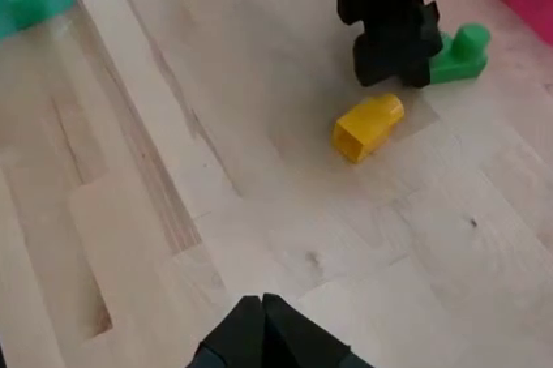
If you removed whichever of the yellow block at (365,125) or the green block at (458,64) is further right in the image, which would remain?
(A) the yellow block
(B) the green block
A
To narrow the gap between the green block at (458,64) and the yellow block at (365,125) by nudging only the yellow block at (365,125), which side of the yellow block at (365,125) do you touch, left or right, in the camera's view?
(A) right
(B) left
B
